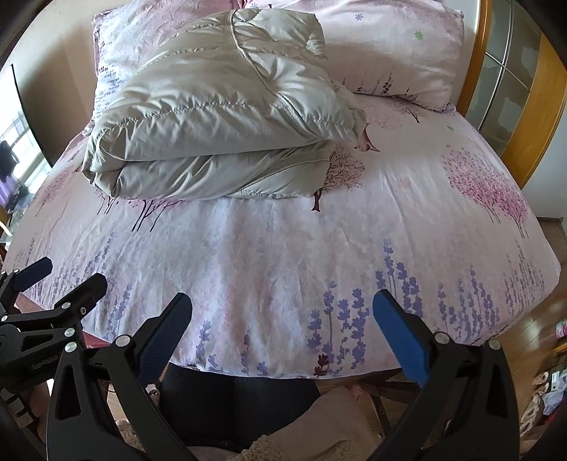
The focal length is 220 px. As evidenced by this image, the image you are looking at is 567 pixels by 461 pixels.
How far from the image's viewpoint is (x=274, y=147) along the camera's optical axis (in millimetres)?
170

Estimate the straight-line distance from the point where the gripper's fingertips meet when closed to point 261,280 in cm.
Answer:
4.8

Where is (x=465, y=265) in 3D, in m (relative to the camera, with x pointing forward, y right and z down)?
(0.172, 0.198, 0.039)

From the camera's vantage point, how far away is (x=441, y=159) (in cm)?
27.6

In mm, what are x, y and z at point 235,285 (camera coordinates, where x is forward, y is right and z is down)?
(170, -38, 45)

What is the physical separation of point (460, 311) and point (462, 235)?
0.320 feet

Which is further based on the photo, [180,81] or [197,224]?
[197,224]

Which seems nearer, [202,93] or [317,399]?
[202,93]

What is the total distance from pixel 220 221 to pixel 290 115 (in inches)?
4.68

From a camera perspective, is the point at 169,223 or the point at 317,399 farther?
the point at 317,399

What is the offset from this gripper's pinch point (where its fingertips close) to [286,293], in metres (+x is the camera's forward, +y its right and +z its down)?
(0.037, 0.002, 0.014)

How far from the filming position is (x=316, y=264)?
181 mm

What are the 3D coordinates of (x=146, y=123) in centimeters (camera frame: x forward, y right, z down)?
(12.8, -10.4, -8.1)

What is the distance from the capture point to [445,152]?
0.290 m

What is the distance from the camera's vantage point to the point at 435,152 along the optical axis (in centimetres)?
28.7

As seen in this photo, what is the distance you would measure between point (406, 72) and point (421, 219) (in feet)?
1.201

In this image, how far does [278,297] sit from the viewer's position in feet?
0.540

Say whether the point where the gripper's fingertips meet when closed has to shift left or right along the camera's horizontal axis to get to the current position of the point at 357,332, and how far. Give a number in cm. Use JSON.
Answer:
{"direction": "right", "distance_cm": 5.6}

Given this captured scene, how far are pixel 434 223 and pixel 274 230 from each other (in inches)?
7.07

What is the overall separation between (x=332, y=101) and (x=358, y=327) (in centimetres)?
17.8

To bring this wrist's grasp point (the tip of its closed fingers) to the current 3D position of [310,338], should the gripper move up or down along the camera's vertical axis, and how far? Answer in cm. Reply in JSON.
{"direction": "down", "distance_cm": 4.4}

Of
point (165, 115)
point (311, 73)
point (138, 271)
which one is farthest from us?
point (138, 271)

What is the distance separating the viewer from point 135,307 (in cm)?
15.6

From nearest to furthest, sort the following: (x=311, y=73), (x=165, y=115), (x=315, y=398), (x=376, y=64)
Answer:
(x=165, y=115) → (x=311, y=73) → (x=315, y=398) → (x=376, y=64)

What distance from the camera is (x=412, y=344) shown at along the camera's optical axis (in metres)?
0.065

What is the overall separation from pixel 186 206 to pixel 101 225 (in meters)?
0.132

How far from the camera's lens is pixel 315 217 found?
208mm
